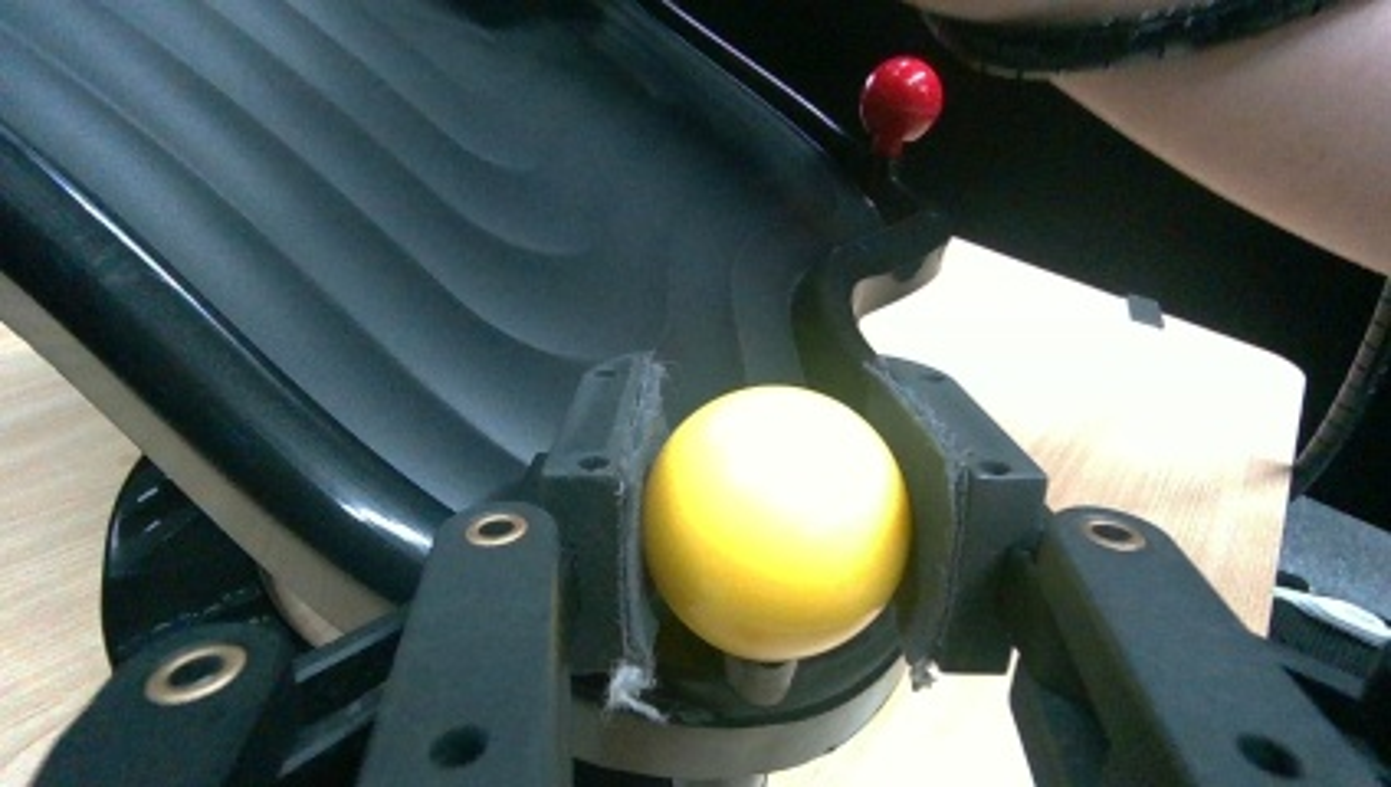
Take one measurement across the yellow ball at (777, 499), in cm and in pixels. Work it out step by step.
True size ≈ 3.4 cm
Endpoints: (777, 388), (777, 660)
Apparent size = 660 − 388 = 272 px
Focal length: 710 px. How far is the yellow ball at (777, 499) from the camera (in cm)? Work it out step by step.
Distance = focal length × true size / apparent size = 710 × 3.4 / 272 = 8.9 cm
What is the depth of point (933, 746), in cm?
20.7
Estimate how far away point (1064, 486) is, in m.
0.317
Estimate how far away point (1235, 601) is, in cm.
27.6
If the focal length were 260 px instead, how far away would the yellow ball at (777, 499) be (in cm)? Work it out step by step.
Distance = focal length × true size / apparent size = 260 × 3.4 / 272 = 3.2 cm
